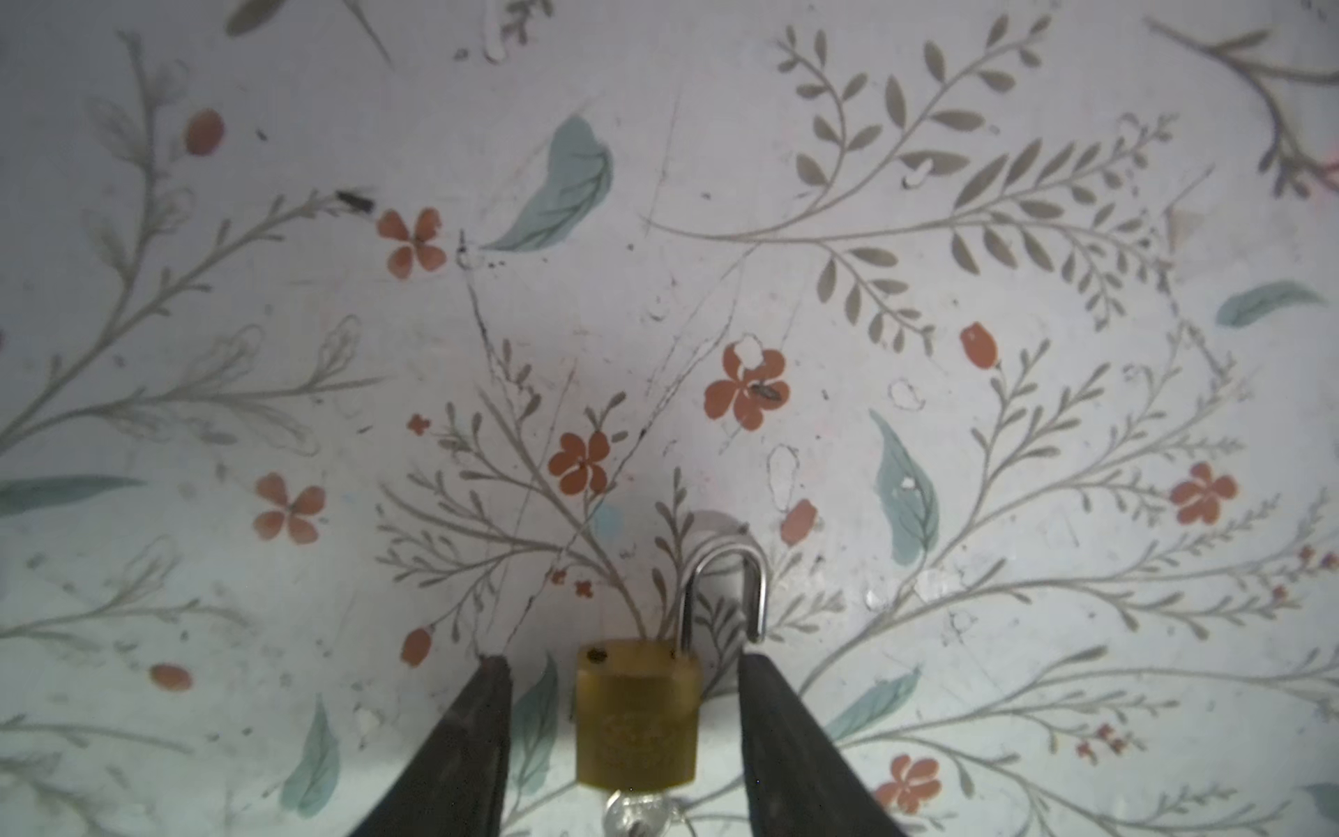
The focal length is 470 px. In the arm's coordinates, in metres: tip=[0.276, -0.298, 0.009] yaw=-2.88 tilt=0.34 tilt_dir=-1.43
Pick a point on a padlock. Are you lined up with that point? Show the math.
Padlock: at (639, 678)
Spot straight below the gripper: (626, 685)
Error right in the image ≈ 0.002 m
Error up in the image ≈ 0.004 m
Image right, in the arm's axes = (cos(yaw), sin(yaw)) = (cos(-2.88), sin(-2.88)) = (-0.966, -0.259)
Image up, in the arm's axes = (-sin(yaw), cos(yaw)) = (0.259, -0.966)
Move = error right × image right + error up × image up = 0.002 × (-0.966, -0.259) + 0.004 × (0.259, -0.966) = (-0.001, -0.004) m
Target = tip + move = (0.276, -0.298) + (-0.001, -0.004) = (0.275, -0.302) m
Distance to move = √((-0.001)² + (-0.004)²) = 0.004 m
Lined up (within 0.02 m)? 0.004 < 0.02, so yes
